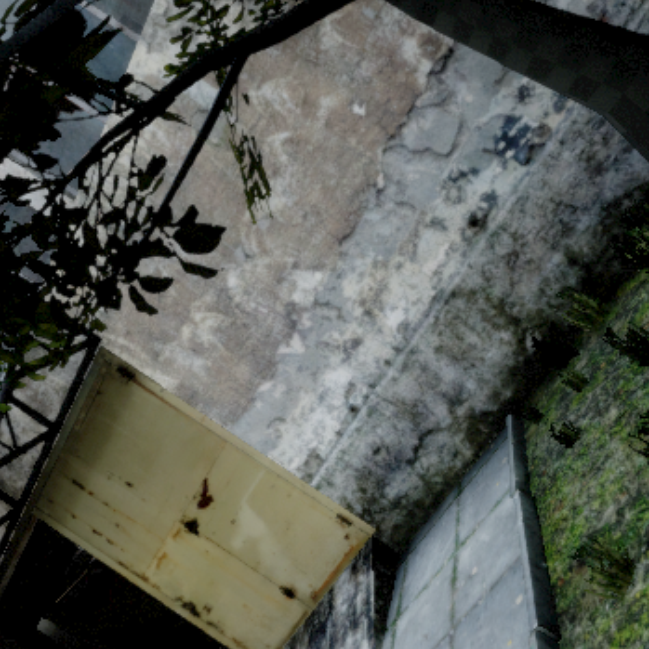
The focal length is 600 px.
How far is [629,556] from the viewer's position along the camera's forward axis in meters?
3.04

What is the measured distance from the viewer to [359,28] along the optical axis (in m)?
5.73

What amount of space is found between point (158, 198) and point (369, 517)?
14.4 feet

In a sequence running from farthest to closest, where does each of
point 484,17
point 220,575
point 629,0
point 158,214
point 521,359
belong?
point 220,575
point 521,359
point 629,0
point 158,214
point 484,17

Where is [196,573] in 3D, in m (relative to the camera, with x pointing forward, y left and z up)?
(7.75, 1.69, -3.31)

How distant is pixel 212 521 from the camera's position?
748cm

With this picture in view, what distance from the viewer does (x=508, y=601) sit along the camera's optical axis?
3.91 m

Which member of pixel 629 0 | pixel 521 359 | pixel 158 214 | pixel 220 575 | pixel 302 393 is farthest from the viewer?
pixel 220 575

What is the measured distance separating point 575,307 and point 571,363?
53cm

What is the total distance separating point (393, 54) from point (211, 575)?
6.52m

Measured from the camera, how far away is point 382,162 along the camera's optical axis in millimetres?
5971

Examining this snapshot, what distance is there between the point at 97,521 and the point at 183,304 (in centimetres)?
339

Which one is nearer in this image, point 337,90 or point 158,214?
point 158,214

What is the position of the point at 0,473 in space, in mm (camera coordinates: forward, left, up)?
(8143, 4441, -2065)

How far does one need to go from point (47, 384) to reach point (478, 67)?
20.3ft

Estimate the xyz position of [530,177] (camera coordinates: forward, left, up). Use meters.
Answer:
(5.68, -1.96, 1.37)

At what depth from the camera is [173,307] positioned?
22.6 feet

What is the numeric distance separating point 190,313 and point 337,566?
3.56 metres

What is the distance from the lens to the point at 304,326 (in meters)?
6.58

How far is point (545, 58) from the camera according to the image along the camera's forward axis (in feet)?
8.14

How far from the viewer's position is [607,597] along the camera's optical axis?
2879mm

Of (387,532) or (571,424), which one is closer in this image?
(571,424)

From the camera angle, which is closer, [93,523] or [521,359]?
[521,359]
